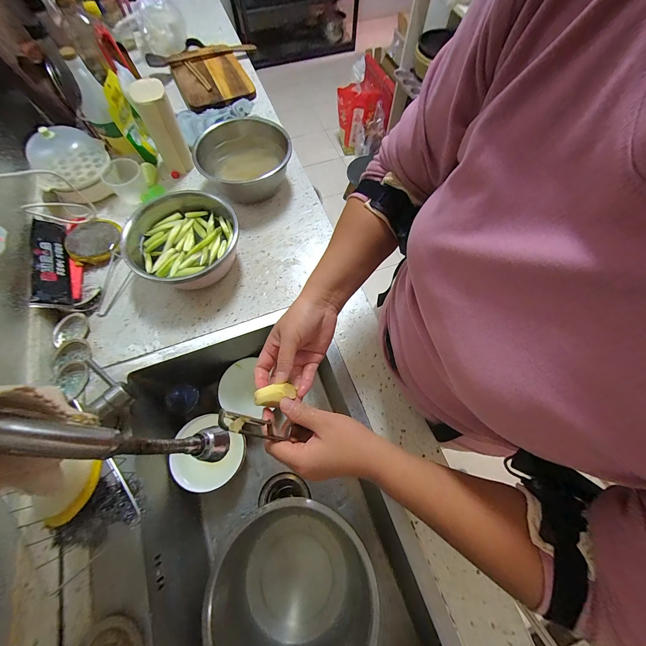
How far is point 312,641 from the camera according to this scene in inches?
19.03

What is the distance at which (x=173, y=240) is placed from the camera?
1.831ft

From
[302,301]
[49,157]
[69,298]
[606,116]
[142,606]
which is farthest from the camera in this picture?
[49,157]

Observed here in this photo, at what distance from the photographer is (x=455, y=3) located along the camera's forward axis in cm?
101.2

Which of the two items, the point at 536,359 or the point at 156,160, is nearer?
the point at 536,359

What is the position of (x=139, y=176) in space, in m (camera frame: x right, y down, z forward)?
(-0.411, -0.328, 0.625)

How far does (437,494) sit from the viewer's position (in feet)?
0.83

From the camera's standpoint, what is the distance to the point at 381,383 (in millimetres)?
500

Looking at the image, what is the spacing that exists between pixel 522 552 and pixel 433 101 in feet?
1.26

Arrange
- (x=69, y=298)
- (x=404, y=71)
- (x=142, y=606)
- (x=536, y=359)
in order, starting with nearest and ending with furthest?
(x=536, y=359), (x=142, y=606), (x=69, y=298), (x=404, y=71)

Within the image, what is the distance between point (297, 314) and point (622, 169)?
0.27 metres

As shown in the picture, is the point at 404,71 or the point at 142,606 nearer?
the point at 142,606

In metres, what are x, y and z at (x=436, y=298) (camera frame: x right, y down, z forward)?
(0.098, -0.021, 0.241)

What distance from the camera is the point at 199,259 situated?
0.55 meters

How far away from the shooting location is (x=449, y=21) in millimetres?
1284

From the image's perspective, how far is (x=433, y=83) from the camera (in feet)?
0.81

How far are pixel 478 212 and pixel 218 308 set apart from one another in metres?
0.48

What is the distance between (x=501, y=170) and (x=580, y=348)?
123 millimetres

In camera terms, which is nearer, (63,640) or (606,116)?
(606,116)

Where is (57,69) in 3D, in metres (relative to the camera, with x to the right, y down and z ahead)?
(-0.546, -0.522, 0.574)

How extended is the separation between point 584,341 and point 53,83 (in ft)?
3.36

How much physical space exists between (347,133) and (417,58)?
0.51 meters

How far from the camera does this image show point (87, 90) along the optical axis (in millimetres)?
598
